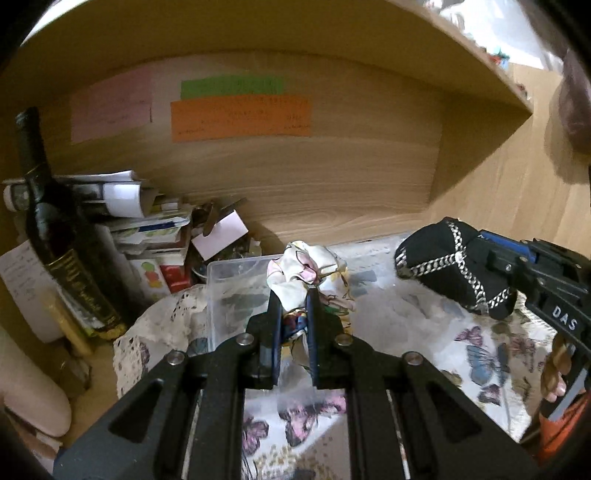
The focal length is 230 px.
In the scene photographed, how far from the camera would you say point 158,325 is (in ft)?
0.629

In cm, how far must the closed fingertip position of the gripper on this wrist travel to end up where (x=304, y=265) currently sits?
2.2

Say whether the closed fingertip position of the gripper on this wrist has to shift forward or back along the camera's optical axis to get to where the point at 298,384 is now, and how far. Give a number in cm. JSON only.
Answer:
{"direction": "forward", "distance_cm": 6.9}

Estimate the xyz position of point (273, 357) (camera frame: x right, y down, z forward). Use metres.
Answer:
(-0.008, 0.042, 0.072)

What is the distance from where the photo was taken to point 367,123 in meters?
0.341

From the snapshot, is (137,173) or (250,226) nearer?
(137,173)

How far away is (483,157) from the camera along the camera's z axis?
308mm

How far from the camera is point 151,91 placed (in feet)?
0.701

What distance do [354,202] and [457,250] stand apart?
301mm

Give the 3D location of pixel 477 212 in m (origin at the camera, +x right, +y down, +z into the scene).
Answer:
(0.367, -0.053, 0.350)

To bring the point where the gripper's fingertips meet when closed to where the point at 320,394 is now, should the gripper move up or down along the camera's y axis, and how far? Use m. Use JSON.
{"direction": "down", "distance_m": 0.123}

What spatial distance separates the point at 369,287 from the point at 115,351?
350mm

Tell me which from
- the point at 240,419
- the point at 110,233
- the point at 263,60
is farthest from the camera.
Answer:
the point at 263,60

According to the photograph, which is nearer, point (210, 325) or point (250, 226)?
point (210, 325)

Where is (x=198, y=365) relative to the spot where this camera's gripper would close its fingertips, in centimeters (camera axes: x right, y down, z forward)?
(-3.4, 1.0, -6.4)

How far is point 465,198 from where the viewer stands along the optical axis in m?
0.374

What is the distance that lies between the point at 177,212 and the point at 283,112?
0.202 m

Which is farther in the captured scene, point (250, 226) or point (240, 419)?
point (250, 226)

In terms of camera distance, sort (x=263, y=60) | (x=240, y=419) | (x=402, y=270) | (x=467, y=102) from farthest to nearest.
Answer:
(x=467, y=102), (x=263, y=60), (x=402, y=270), (x=240, y=419)

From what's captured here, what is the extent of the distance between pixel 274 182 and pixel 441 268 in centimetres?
27.9

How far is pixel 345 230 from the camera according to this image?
0.447 metres

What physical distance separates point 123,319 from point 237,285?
6.03 inches

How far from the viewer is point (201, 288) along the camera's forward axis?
0.817 ft

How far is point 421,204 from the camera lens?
1.571ft

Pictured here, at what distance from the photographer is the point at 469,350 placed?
8.51 inches

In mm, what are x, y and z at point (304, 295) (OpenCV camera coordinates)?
(4, 28, 111)

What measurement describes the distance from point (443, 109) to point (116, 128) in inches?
23.85
